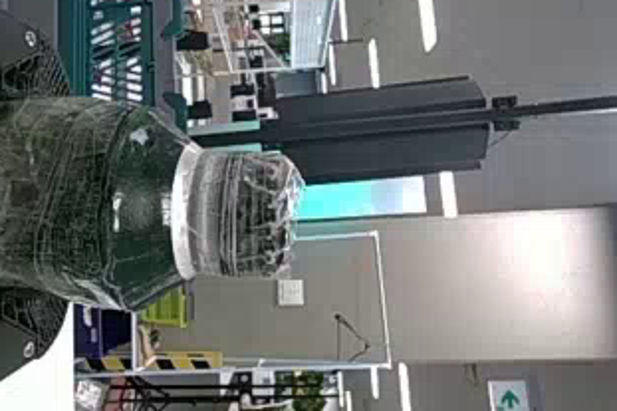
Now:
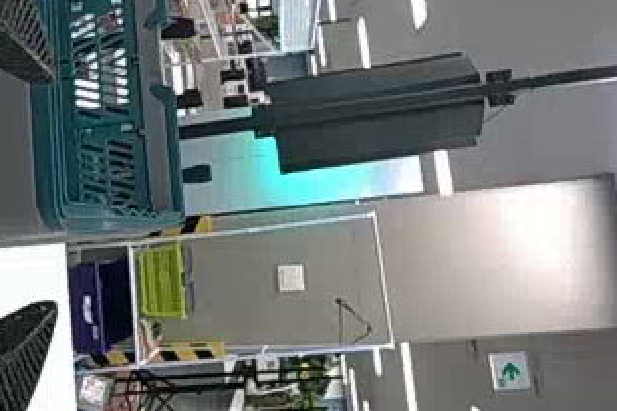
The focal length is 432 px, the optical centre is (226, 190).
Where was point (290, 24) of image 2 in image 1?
[301, 42]
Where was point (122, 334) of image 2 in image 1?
[119, 340]
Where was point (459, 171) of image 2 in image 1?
[463, 195]
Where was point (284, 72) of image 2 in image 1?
[294, 89]
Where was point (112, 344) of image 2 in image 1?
[109, 349]
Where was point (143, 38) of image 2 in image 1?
[159, 48]
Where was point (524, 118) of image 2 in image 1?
[530, 144]
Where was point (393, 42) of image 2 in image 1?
[403, 64]
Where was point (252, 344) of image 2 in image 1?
[250, 356]
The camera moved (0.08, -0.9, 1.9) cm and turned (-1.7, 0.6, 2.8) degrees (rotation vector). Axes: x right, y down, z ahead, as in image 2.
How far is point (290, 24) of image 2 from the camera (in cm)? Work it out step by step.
Match in image 1: (301, 42)
Lens distortion: small
With the camera's turn undone = (301, 42) rotated by (1.7, -0.6, -2.8) degrees = (289, 24)
Parallax in x = 289 - 290 = -1 px, too small to triangulate
Estimated depth ≈ 216.2 cm
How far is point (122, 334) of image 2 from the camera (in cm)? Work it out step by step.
Match in image 1: (119, 340)
Lens distortion: small
With the camera's turn undone = (119, 340) rotated by (1.7, -0.6, -2.8) degrees = (122, 331)
Parallax in y = 331 - 334 = -3 px, too small to triangulate
Estimated depth ≈ 194.4 cm
